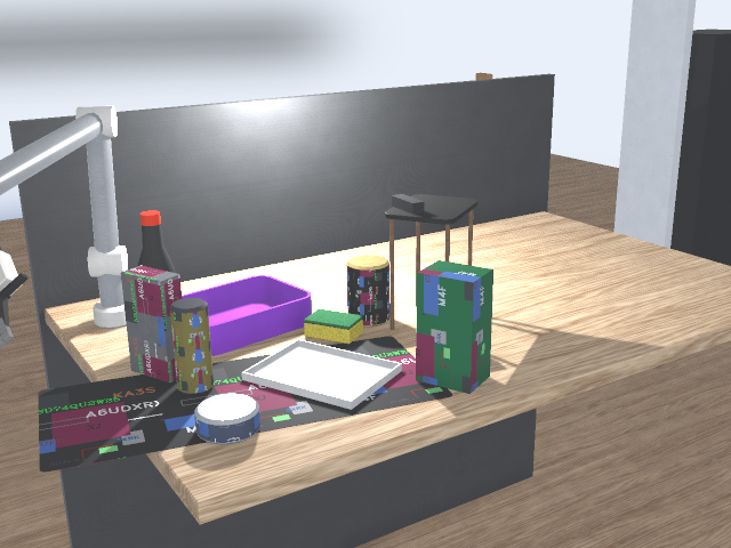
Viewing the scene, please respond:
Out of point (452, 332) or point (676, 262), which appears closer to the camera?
point (452, 332)

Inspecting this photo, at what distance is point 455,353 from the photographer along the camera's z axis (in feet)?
4.06

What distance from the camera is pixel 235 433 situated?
1111 mm

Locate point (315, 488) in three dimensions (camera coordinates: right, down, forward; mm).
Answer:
(-119, 511, 2062)

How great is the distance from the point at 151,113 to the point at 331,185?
426 mm

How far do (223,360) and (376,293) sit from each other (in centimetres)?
28.4

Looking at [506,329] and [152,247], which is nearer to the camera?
[152,247]

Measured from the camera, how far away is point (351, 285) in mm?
1481

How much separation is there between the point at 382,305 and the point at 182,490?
553 mm

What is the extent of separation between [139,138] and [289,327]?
0.47 m

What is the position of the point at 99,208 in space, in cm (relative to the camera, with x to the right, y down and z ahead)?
(-44.9, -11.1, 146.0)

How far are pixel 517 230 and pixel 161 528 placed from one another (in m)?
1.05

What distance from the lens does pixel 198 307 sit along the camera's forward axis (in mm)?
1217

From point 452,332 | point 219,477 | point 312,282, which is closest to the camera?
point 219,477

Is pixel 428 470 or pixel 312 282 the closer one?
pixel 312 282

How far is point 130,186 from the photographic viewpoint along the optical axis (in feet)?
5.34

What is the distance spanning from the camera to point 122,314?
1.50m

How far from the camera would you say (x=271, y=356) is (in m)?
1.35

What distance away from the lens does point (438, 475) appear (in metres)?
2.27

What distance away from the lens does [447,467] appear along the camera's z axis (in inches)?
89.90

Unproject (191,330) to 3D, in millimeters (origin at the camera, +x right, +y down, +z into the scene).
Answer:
(-245, 80, 1218)

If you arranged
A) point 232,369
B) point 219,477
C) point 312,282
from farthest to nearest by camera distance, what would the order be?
point 312,282
point 232,369
point 219,477

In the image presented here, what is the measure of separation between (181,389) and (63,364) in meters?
0.50
